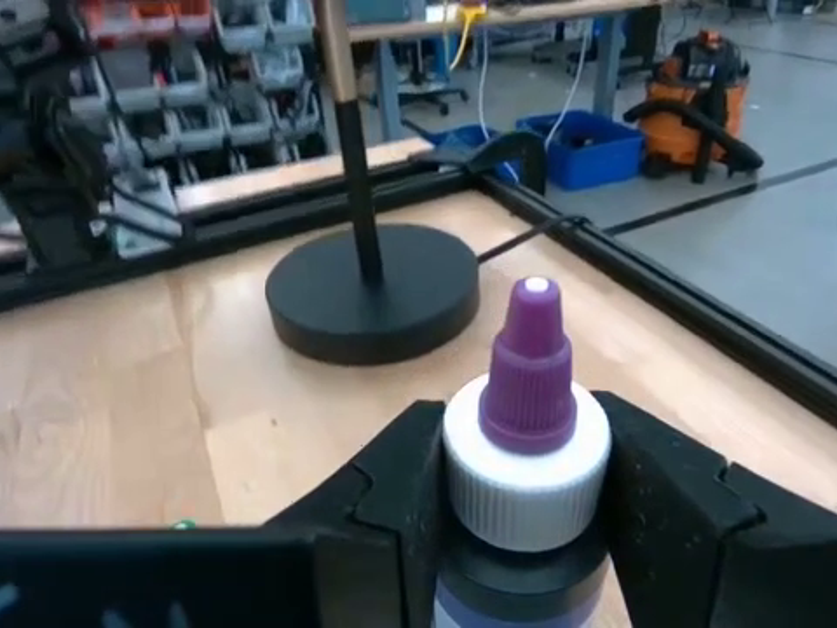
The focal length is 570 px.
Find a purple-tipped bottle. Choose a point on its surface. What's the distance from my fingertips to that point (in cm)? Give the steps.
Where the fingertips would meet: pixel (518, 412), depth ≈ 10.9 cm
Purple-tipped bottle: pixel (525, 410), depth ≈ 7.8 cm
Ahead = object depth - fingertip depth = 7.8 - 10.9 = -3.1 cm
Right of the fingertips ≈ -0.2 cm
Down from the fingertips ≈ -0.5 cm
Straight-line distance = √(ahead² + right² + down²) = √((-3.1)² + (-0.2)² + (-0.5)²) = 3.1 cm
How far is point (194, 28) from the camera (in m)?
1.716
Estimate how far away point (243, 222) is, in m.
0.494
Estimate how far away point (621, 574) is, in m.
0.089
